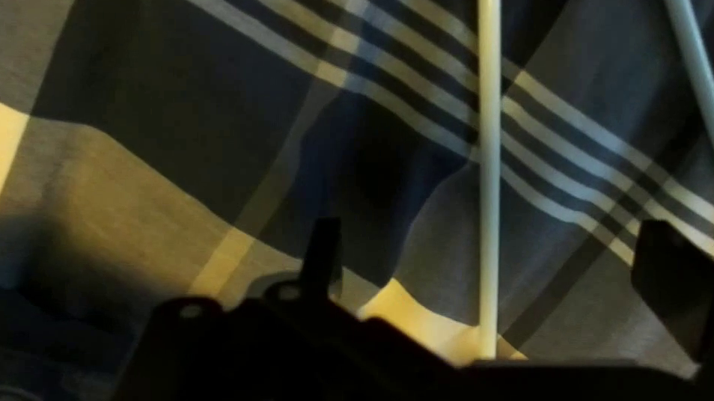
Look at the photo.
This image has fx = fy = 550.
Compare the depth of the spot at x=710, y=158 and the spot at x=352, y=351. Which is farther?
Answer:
The spot at x=710, y=158.
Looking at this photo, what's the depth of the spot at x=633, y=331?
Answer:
About 8.9in.
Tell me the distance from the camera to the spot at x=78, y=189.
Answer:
About 7.1in.
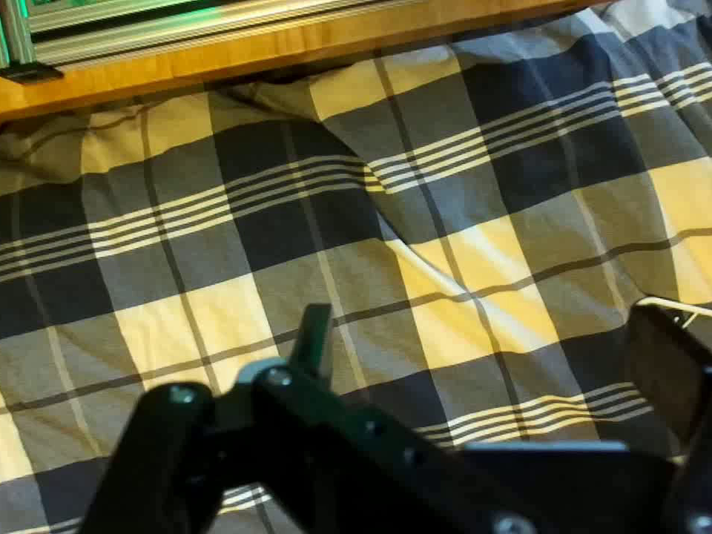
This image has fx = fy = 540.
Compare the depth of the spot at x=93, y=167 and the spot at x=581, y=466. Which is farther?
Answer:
The spot at x=93, y=167.
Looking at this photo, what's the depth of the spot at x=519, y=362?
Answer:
About 23.2in.
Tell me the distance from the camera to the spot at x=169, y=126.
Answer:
About 23.5in.
